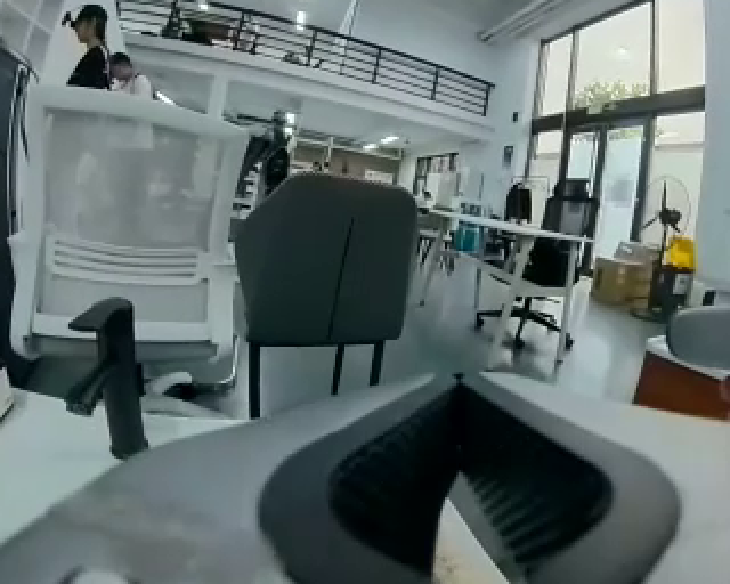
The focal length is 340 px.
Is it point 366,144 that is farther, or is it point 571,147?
point 366,144

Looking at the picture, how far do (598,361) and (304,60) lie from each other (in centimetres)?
526.4

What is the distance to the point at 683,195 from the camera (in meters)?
2.379

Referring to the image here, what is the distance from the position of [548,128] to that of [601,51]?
137.9cm

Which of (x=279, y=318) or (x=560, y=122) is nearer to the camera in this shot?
(x=279, y=318)

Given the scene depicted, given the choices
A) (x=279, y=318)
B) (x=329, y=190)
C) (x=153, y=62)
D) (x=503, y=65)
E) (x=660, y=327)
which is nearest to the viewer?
(x=329, y=190)

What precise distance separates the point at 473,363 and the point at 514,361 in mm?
237

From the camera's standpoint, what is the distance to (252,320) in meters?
0.736

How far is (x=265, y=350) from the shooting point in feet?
5.112

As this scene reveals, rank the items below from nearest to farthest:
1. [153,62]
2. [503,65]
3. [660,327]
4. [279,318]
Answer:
[279,318] → [660,327] → [153,62] → [503,65]

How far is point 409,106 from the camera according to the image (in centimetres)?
464.6

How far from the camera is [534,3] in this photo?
3.259m

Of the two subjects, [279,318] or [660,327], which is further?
[660,327]

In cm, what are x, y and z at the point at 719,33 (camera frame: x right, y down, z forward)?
(332.6, -229.0, 151.7)

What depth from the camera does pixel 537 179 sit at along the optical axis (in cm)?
414.4

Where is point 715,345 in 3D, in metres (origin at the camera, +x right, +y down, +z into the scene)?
(0.130, 0.031, 0.094)

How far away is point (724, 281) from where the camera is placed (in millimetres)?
2058

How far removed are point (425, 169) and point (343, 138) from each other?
1677mm

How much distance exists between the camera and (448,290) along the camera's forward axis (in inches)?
110.31

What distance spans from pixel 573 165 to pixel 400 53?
3164 mm

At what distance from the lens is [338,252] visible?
0.714 meters

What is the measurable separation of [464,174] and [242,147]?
5500mm

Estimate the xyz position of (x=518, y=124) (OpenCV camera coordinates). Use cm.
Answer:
(229.9, -249.7, 440.1)
